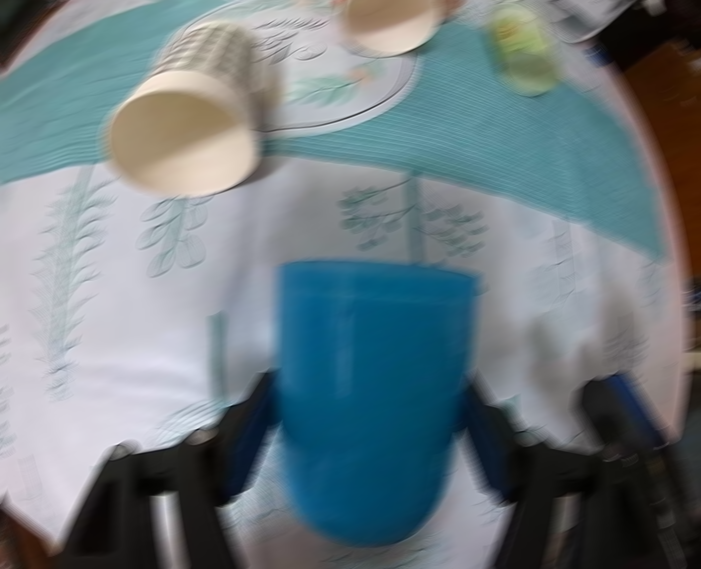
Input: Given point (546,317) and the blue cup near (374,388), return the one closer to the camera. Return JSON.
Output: {"result": "blue cup near (374,388)"}
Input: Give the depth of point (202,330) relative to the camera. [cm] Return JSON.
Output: {"result_cm": 13.0}
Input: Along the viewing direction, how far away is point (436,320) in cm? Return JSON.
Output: {"result_cm": 8.3}
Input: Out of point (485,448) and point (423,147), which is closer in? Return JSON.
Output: {"result": "point (485,448)"}
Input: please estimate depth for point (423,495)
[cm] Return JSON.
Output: {"result_cm": 8.8}
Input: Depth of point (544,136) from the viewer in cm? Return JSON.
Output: {"result_cm": 20.1}
